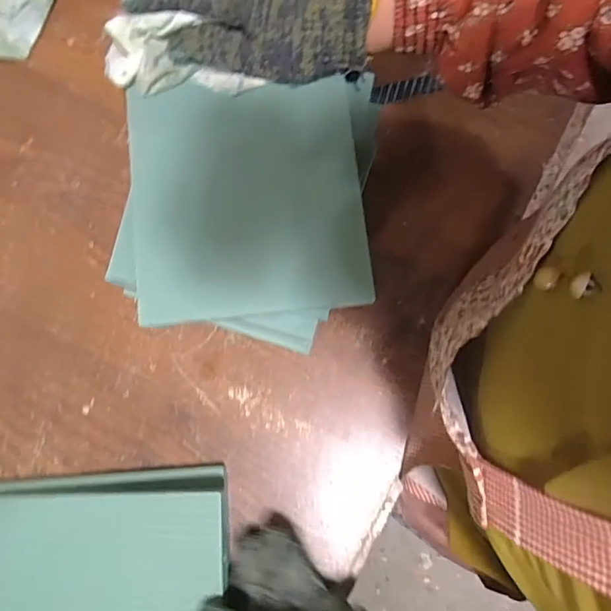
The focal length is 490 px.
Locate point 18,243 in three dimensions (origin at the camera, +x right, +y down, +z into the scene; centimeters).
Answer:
(-22.2, -4.8, 37.7)

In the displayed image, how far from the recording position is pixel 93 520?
12.12 inches

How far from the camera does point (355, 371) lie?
0.364m

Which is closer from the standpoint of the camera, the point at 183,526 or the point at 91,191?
the point at 183,526

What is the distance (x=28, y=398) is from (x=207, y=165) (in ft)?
0.707

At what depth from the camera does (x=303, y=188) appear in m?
0.308

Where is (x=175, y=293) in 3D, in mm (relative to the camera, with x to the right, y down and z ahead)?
(-78, -7, 293)

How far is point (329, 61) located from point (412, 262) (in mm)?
156

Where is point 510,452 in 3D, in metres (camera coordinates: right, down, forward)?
(0.087, 0.063, 0.207)

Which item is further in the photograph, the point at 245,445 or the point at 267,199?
the point at 245,445

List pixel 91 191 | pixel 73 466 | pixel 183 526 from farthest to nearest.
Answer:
pixel 91 191, pixel 73 466, pixel 183 526

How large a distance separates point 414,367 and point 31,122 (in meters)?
0.361

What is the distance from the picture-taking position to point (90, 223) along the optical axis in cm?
38.0

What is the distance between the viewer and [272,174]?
309 mm

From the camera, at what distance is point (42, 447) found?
1.155 ft

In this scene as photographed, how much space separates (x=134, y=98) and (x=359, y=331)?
0.224 meters

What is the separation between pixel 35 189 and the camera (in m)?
0.386

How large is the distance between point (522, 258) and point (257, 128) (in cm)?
18.2

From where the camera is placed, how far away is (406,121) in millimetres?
399

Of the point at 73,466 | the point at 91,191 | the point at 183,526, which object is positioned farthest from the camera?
the point at 91,191

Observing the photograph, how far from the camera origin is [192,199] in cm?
30.4

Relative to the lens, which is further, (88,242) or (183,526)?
(88,242)

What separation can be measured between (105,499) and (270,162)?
0.785 ft
